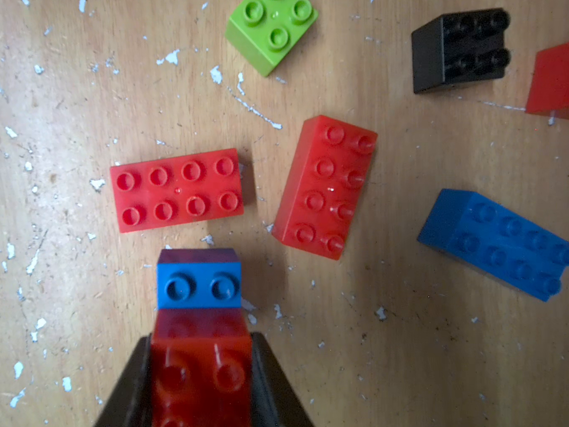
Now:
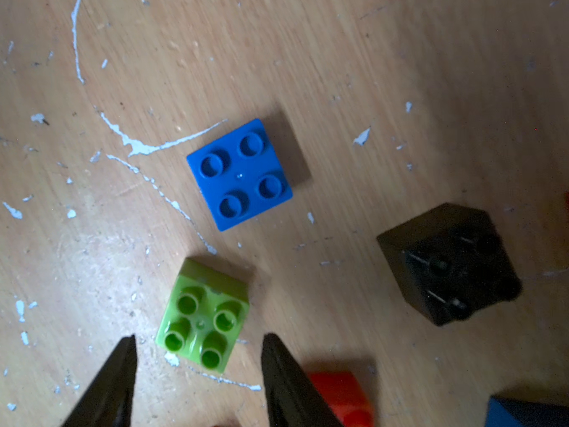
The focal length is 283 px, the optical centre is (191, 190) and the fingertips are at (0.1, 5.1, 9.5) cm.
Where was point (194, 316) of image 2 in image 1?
[273, 4]
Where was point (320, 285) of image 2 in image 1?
[358, 56]
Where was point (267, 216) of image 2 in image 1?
out of view
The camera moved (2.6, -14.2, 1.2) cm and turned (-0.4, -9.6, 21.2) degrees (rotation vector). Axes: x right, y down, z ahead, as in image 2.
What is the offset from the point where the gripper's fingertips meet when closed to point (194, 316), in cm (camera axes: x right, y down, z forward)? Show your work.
In image 1: (273, 4)
Lens distortion: small
With the camera's turn undone = (273, 4) rotated by (0.4, 9.6, -21.2) degrees = (248, -34)
Shift in y = -34 - 316 = -350 px
Pixels from centre = -34 - 190 = -224 px
Depth = (focal length × move down - pixels from centre × move ahead) / shift = (283 × (-14.2) - (-224) × 1.2) / (-350) = (-4018.6 - (-268.8)) / (-350) = -3749.8 / (-350) = 10.7 cm
Right of the camera ≈ 0.1 cm
Down from the camera ≈ 4.5 cm
From the fingertips = (right, down, depth) - fingertips = (0.1, 4.5, 10.7) - (0.1, 5.1, 9.5) = (0.0, -0.6, 1.2) cm
If I closed now, would that point be between the fingertips? maybe
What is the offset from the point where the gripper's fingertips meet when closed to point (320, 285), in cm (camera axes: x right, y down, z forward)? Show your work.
In image 1: (358, 56)
Lens distortion: small
With the camera's turn undone = (358, 56) rotated by (0.4, 9.6, -21.2) degrees = (359, -27)
Shift in y = -27 - 285 = -312 px
Pixels from centre = -27 - 190 = -217 px
Depth = (focal length × move down - pixels from centre × move ahead) / shift = (283 × (-14.2) - (-217) × 1.2) / (-312) = (-4018.6 - (-260.4)) / (-312) = -3758.2 / (-312) = 12.0 cm
Right of the camera ≈ 5.5 cm
Down from the camera ≈ 3.8 cm
From the fingertips = (right, down, depth) - fingertips = (5.5, 3.8, 12.0) - (0.1, 5.1, 9.5) = (5.4, -1.3, 2.5) cm
If I closed now, would that point be between the fingertips? no
